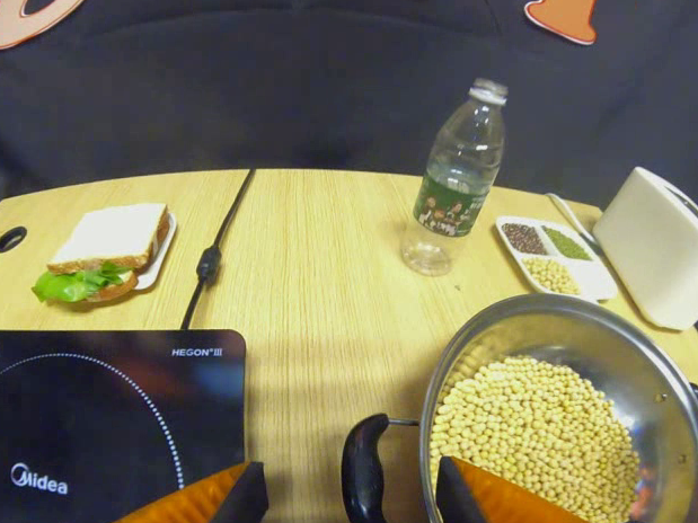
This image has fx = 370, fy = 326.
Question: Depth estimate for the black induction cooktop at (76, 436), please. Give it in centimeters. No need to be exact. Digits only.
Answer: 15

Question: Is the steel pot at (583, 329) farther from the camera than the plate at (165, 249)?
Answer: no

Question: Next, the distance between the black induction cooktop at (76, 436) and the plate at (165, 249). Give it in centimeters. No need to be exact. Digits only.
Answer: 25

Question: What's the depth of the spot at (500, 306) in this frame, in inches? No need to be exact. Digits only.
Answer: 10

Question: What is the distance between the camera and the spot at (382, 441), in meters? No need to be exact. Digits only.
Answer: 0.23

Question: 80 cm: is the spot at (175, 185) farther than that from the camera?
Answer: no

